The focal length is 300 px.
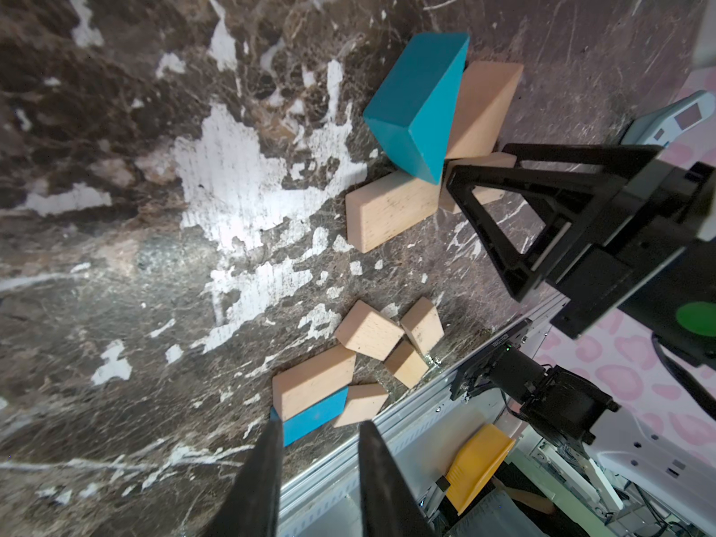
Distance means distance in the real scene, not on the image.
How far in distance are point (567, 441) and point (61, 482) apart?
1.704 feet

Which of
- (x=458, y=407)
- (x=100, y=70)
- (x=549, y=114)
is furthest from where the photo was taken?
(x=458, y=407)

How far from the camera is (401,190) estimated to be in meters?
0.162

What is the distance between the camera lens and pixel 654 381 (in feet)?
2.217

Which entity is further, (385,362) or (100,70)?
(385,362)

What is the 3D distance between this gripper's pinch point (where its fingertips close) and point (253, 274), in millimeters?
79

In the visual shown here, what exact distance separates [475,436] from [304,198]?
84.5 centimetres

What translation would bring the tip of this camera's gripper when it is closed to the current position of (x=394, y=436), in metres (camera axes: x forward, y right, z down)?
(0.306, 0.056, 0.154)

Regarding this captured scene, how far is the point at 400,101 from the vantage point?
0.130m

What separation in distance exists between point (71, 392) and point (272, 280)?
9.4 cm

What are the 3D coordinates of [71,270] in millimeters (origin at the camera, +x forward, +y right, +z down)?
(92, -98, 1)

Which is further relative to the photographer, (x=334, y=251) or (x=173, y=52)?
(x=334, y=251)

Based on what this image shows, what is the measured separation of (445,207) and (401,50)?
0.301ft

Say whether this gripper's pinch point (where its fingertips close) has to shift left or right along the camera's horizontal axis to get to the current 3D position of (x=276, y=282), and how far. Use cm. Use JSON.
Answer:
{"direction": "left", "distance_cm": 3.2}

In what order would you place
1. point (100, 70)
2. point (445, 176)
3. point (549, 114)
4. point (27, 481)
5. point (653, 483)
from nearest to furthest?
1. point (100, 70)
2. point (27, 481)
3. point (445, 176)
4. point (549, 114)
5. point (653, 483)

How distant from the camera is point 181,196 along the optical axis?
105 mm

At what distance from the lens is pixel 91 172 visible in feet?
0.277

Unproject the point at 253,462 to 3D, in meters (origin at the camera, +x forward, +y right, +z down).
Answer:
(0.071, -0.026, 0.045)

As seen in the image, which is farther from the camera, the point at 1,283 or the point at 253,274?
the point at 253,274

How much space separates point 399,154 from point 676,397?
0.828 m

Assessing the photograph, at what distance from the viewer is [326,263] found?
0.567 feet

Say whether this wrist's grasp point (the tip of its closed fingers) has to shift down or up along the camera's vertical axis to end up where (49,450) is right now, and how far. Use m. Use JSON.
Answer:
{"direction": "down", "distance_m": 0.024}

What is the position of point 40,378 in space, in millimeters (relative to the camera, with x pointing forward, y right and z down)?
(100, -121, 39)

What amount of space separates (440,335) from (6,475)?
0.294 metres

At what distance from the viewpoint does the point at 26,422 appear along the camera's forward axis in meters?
0.103

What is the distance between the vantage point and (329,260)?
6.80 inches

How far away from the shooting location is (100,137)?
0.082 meters
